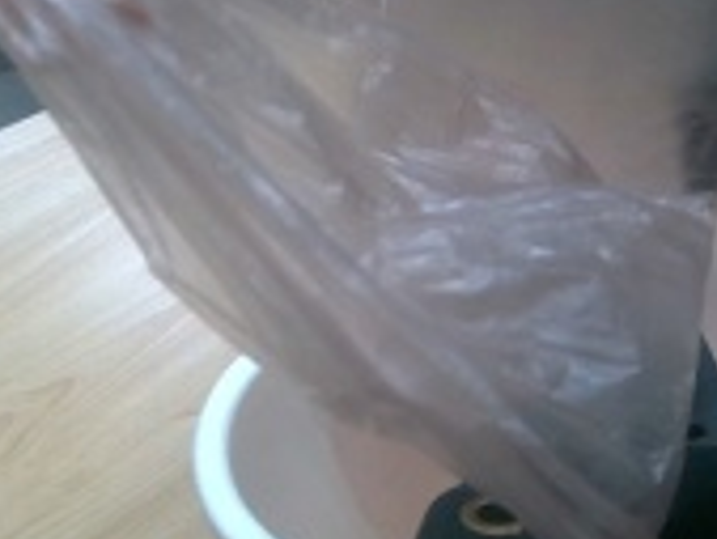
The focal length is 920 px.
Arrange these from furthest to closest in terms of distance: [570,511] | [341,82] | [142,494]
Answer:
[142,494] > [341,82] > [570,511]

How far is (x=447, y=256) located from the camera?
86 mm

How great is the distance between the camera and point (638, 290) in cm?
8.3

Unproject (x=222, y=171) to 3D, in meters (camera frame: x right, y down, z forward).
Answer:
(-0.012, -0.009, 0.086)

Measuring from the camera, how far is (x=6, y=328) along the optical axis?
415mm

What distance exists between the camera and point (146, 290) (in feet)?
1.413

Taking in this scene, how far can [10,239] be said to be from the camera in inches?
18.23

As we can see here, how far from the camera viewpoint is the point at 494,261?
85 millimetres

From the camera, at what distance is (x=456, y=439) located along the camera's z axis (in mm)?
77

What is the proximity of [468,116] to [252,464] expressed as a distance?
93mm

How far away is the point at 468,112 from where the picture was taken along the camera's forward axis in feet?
0.330

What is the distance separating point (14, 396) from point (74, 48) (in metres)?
0.325

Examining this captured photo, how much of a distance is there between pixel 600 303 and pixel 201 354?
33.0 cm

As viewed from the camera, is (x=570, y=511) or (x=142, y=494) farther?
(x=142, y=494)

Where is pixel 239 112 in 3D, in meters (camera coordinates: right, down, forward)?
(-0.011, -0.015, 0.090)

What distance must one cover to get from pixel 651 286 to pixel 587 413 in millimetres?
15

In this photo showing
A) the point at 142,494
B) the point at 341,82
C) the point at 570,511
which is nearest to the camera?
the point at 570,511

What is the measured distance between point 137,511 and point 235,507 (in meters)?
0.202

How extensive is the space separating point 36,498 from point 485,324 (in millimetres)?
303

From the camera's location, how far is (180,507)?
1.113 feet

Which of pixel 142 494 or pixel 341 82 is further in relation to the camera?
pixel 142 494

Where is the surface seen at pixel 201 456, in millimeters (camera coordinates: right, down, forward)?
(-26, 32, 160)
